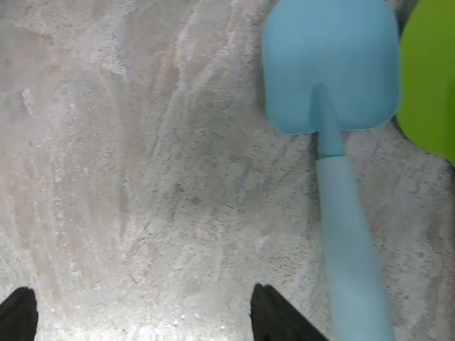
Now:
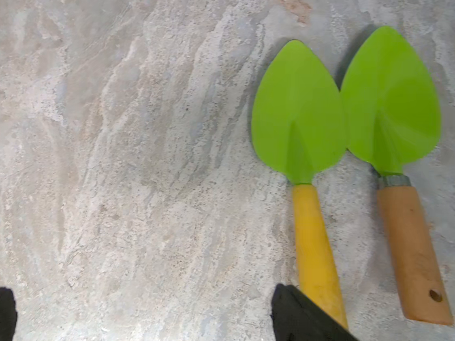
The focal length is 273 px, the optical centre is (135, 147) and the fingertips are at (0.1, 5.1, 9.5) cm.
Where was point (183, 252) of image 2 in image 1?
[289, 254]
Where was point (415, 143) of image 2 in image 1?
out of view
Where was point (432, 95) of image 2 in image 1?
out of view
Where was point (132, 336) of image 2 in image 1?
out of view
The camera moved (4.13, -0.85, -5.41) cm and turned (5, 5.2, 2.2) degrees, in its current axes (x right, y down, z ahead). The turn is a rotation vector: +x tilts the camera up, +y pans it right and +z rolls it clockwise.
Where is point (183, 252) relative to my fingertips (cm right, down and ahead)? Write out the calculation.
Match in image 1: (289, 254)
Lens distortion: small
Without the rotation = (289, 254) rotated by (-5, -5.2, -2.2) degrees = (267, 271)
Shift in x = 267 - 183 = 84 px
Pixels from centre = 267 - 135 = 132 px
Depth = (focal length * move right - pixels from centre * move ahead) / shift = (273 * 4.13 - 132 * (-5.41)) / 84 = (1127.49 - (-714.12)) / 84 = 1841.61 / 84 = 21.9 cm
Right of the camera: about 3.8 cm
Down from the camera: about 7.9 cm
From the fingertips = (right, down, depth) - fingertips = (3.8, 7.9, 21.9) - (0.1, 5.1, 9.5) = (3.7, 2.8, 12.4) cm
Is that point where the fingertips would close? no
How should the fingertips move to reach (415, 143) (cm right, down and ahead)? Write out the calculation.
Match in image 1: out of view, so can't triangulate
Depth: about 20.4 cm
Right of the camera = (x - centre x) * depth / focal length = (415 - 135) * 20.4 / 273 = 20.9 cm
Down from the camera = (y - centre y) * depth / focal length = (143 - 147) * 20.4 / 273 = -0.3 cm
From the fingertips = (right, down, depth) - fingertips = (20.9, -0.3, 20.4) - (0.1, 5.1, 9.5) = (20.8, -5.4, 10.9) cm
Is that point where the fingertips would close? no
